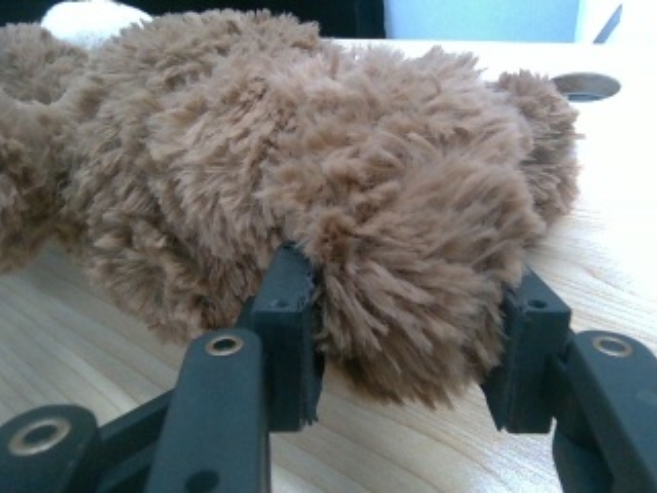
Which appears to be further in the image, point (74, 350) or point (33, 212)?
point (74, 350)

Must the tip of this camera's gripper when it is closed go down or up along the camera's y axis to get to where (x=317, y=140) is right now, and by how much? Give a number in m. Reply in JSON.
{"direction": "up", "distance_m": 0.028}

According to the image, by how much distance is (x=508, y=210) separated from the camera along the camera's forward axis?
82 millimetres

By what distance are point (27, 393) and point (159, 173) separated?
143 millimetres

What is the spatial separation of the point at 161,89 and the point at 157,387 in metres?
0.117

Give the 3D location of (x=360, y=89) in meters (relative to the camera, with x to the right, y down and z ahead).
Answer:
(0.007, -0.035, 0.098)

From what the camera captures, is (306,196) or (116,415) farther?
(116,415)

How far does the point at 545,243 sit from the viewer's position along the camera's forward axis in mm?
201

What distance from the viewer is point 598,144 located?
0.252m

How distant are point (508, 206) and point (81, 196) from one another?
122 mm

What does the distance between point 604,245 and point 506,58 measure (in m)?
0.245

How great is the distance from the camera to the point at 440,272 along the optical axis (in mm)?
80

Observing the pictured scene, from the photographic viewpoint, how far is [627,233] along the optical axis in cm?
19.5

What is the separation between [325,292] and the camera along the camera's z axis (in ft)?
0.277

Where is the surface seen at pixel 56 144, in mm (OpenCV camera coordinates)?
(-89, -33, 150)

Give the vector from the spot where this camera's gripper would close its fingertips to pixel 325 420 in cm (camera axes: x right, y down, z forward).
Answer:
(-1.6, 5.5, 4.7)

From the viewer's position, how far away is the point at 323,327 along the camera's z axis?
0.276 ft

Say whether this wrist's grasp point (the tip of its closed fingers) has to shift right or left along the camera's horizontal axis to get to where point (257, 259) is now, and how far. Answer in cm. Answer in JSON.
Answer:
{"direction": "left", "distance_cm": 3.1}

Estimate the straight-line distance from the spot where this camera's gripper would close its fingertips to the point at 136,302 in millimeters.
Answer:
75

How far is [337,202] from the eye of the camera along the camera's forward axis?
87 mm

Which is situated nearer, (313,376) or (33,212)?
(313,376)

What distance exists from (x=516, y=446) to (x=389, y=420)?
0.136 feet

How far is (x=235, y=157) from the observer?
102mm

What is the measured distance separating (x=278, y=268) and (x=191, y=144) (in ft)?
0.148

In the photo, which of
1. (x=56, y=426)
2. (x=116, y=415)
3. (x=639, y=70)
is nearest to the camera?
(x=56, y=426)

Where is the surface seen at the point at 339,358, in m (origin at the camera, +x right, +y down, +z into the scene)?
(0.002, 0.021, 0.085)

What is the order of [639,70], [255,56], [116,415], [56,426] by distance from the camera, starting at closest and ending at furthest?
[56,426]
[255,56]
[116,415]
[639,70]
